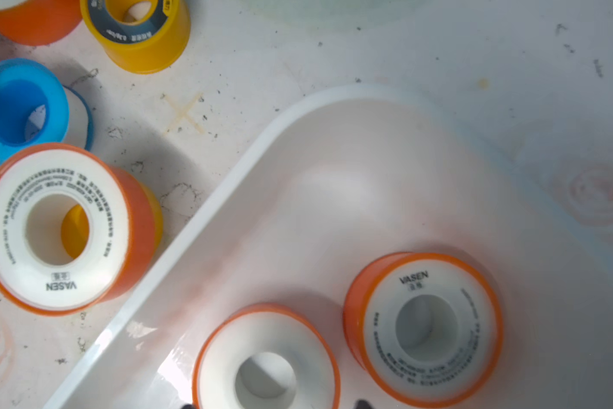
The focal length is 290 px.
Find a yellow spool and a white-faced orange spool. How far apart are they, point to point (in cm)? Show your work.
Yellow spool: at (144, 44), depth ≈ 15.9 cm
White-faced orange spool: at (53, 178), depth ≈ 13.5 cm
Offset in the image plane ≈ 8.1 cm
Depth offset = 15.9 - 13.5 = 2.4 cm
Total distance = sqrt(offset in the image plane^2 + depth offset^2) = sqrt(8.1^2 + 2.4^2) = 8.4 cm
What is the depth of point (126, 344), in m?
0.130
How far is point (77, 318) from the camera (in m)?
0.174
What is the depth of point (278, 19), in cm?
17.7
